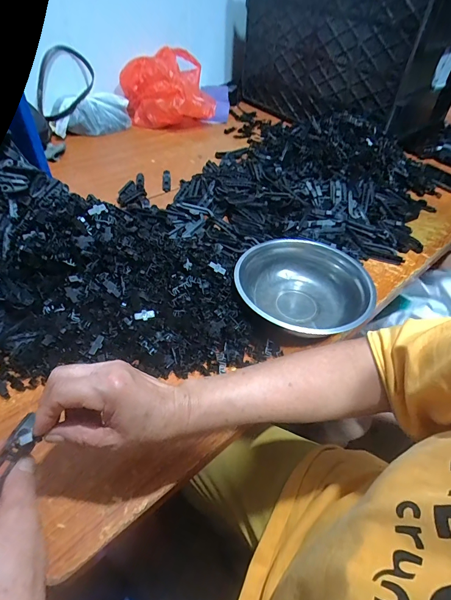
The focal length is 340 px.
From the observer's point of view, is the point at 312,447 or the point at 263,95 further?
the point at 263,95

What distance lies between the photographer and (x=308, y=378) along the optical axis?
32.9 cm

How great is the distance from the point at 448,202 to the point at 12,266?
37.93 inches

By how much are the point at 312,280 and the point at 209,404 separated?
0.34m

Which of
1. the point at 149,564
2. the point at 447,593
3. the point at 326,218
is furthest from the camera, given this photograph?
the point at 149,564

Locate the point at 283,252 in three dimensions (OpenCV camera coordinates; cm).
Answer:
(9.8, -8.0, 58.5)

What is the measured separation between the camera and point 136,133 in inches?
40.58

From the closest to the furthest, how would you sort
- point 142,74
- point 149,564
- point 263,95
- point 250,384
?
point 250,384 < point 149,564 < point 142,74 < point 263,95

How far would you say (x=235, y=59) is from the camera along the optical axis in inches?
52.08

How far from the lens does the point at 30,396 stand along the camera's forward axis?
416 mm

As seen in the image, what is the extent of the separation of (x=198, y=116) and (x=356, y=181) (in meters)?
0.53

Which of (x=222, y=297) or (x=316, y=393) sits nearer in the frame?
(x=316, y=393)

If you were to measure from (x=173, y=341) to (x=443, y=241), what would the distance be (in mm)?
642

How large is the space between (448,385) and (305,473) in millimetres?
257

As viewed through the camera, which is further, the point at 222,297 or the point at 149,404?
the point at 222,297

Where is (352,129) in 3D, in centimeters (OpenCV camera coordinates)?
(33.1, -44.3, 89.5)

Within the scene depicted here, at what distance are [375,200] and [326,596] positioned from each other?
0.73 meters

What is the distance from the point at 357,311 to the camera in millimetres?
515

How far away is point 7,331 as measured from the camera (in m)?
0.45

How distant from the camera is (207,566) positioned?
0.79 metres

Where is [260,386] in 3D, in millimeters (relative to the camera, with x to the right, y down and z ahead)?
(33, 82, 326)

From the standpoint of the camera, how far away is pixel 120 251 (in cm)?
48.6

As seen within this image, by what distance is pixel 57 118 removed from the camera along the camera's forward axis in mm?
945
